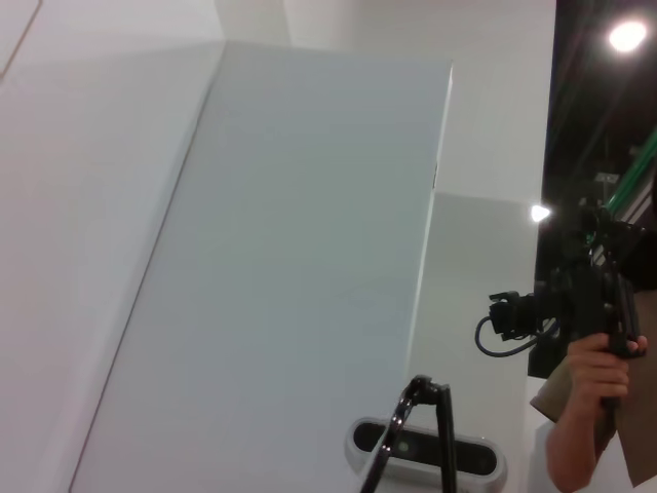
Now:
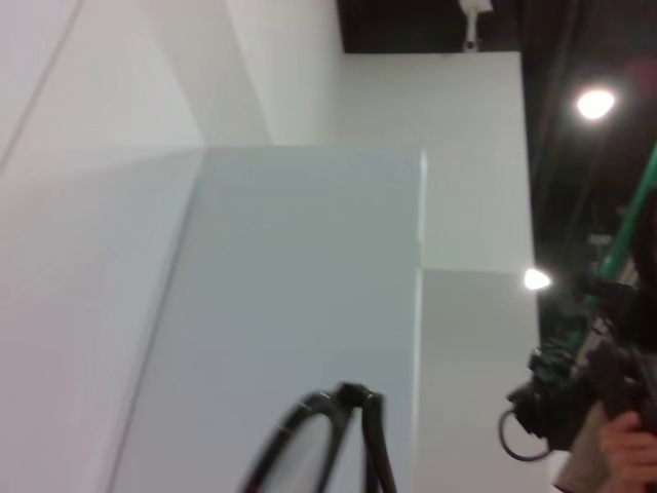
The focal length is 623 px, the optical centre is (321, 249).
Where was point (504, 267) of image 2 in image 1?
[512, 197]
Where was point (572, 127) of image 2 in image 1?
[599, 62]
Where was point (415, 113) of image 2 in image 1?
[440, 28]
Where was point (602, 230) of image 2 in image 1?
[610, 169]
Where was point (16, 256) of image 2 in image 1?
[33, 138]
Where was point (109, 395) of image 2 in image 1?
[117, 287]
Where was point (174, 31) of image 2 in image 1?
out of view
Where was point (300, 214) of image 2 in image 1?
[318, 123]
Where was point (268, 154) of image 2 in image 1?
[290, 57]
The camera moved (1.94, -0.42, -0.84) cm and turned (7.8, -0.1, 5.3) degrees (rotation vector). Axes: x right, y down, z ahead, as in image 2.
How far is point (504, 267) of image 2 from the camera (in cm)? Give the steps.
Match in image 1: (512, 197)
Lens distortion: small
Corrected for the turn = (512, 197) rotated by (-7.8, 0.1, -5.3) degrees = (511, 264)
Disparity in x = 511 - 504 = 7 px, too small to triangulate
Depth ≈ 196.5 cm
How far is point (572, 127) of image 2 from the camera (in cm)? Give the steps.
Match in image 1: (599, 62)
Lens distortion: small
Corrected for the turn = (599, 62) rotated by (-7.8, 0.1, -5.3) degrees = (577, 127)
Disparity in x = 577 - 572 = 5 px, too small to triangulate
Depth ≈ 389.6 cm
